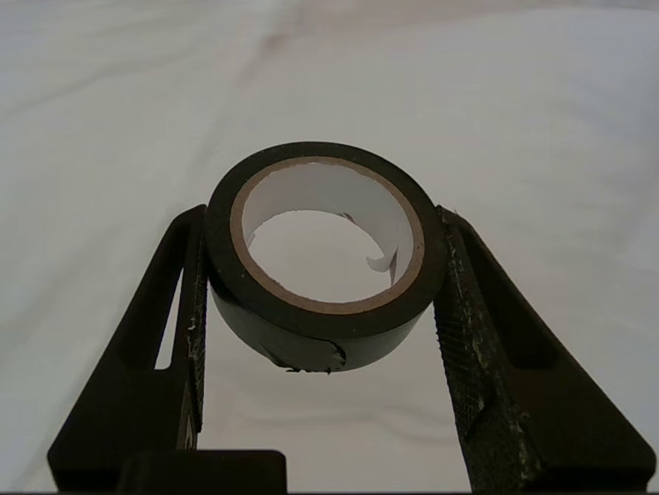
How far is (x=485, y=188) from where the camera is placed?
1.106ft

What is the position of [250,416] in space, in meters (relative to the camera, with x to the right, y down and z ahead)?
(-0.044, 0.094, 0.265)

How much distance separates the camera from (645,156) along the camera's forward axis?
0.38 meters

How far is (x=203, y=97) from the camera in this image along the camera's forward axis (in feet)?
1.16

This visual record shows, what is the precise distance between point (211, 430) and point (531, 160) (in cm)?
27.9

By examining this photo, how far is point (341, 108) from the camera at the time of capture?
35.7 centimetres

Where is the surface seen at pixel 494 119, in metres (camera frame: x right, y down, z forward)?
(0.120, -0.094, 0.366)

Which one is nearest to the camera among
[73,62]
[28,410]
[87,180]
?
[28,410]

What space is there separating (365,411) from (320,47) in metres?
0.28

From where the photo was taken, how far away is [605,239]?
1.157ft

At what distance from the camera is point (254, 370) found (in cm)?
27.6

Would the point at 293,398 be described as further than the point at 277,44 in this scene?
No

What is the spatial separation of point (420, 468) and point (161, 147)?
264mm

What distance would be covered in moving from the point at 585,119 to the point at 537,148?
5.4 cm

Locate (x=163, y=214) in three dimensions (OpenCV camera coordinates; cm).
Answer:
(-11.0, -2.2, 30.9)

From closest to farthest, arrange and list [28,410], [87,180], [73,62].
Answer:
1. [28,410]
2. [87,180]
3. [73,62]

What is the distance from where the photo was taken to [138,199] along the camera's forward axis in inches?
12.22

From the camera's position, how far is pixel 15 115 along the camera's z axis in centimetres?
33.0

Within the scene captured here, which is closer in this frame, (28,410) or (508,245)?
(28,410)

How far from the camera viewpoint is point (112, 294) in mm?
285

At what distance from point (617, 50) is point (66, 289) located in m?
0.46

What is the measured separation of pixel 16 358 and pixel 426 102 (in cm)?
32.4

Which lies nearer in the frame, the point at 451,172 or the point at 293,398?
the point at 293,398
